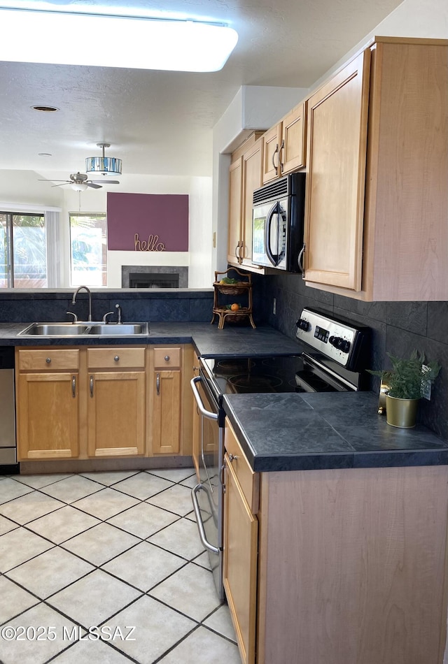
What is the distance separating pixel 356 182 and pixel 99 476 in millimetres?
2514

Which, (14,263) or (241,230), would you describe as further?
(14,263)

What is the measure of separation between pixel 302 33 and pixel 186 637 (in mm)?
2387

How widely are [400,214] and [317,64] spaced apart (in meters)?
1.56

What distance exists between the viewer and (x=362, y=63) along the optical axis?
1.56m

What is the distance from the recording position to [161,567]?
245 cm

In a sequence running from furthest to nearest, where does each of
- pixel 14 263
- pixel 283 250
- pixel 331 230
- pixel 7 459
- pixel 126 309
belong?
1. pixel 14 263
2. pixel 126 309
3. pixel 7 459
4. pixel 283 250
5. pixel 331 230

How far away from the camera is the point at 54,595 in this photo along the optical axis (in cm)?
224

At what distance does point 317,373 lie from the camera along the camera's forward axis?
2.50m

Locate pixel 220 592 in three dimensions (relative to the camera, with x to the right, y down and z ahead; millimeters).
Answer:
(-15, 993, 2180)

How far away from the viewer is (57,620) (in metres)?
2.10

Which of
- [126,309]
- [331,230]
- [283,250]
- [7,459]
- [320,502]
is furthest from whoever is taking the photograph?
[126,309]

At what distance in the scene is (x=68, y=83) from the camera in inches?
120

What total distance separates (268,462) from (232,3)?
5.37 ft

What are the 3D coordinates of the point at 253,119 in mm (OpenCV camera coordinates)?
(158, -1162, 3121)

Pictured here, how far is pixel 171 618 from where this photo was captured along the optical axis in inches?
83.2

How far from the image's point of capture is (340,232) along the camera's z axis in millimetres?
1771

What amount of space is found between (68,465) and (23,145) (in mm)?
3009

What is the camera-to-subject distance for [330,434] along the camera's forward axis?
1668 mm

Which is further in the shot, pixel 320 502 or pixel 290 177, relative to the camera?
pixel 290 177

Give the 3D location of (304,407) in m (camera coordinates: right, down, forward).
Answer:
(0.27, 0.26, 1.94)

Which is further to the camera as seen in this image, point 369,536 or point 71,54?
point 71,54

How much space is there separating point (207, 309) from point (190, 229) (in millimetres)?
4931
